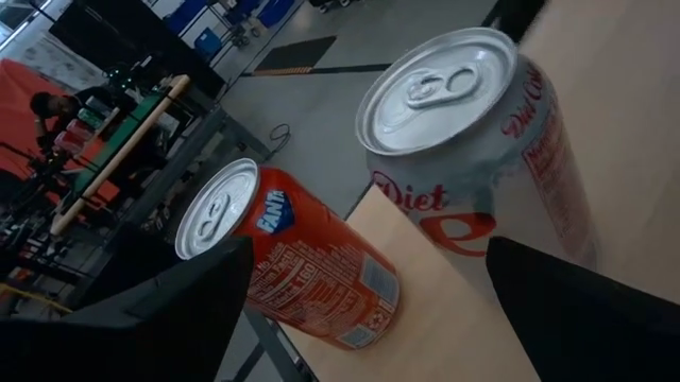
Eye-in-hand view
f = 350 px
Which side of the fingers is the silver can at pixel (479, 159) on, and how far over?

1.1 inches to the right

